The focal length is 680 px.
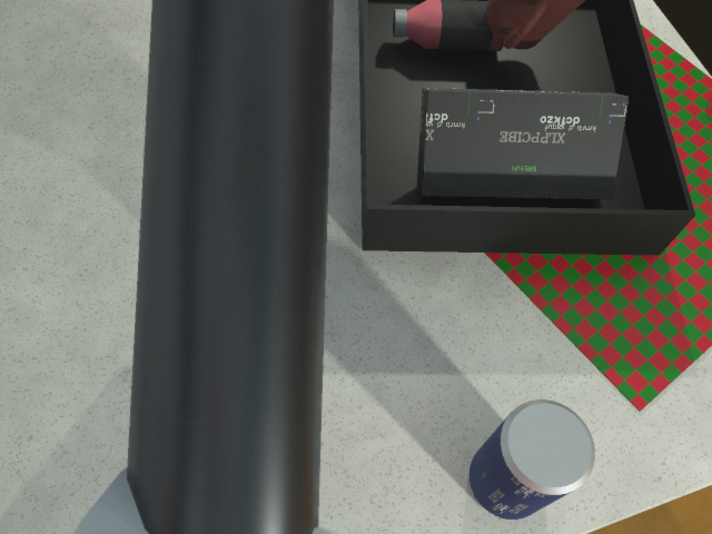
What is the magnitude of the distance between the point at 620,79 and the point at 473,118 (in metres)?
0.236

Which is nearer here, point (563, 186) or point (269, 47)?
point (269, 47)

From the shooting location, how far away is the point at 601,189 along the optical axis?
67.7cm

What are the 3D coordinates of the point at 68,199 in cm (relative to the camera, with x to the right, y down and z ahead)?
(-29.0, -6.8, 68.9)

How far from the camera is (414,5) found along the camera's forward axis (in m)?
0.839

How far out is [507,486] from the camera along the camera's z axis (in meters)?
0.487

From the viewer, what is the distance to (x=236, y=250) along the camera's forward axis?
22.5 centimetres

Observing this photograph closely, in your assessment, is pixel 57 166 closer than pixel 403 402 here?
No

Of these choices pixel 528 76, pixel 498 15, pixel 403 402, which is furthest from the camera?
pixel 528 76

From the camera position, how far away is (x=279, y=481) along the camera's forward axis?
8.89 inches

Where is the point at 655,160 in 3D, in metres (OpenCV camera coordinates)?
(0.302, -0.107, 0.688)

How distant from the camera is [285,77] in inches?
9.30

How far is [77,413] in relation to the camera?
58.7 centimetres

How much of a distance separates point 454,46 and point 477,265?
272mm

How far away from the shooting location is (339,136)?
744 millimetres

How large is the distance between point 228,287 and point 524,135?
0.497 m

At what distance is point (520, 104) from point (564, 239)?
13.7 centimetres

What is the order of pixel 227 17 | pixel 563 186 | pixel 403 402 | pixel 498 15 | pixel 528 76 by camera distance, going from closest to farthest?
pixel 227 17 → pixel 403 402 → pixel 563 186 → pixel 498 15 → pixel 528 76

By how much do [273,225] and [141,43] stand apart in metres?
0.653

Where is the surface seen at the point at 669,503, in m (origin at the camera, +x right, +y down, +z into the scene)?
(0.557, 0.421, 1.216)

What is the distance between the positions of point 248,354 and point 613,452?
1.546ft

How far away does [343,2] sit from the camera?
842 millimetres
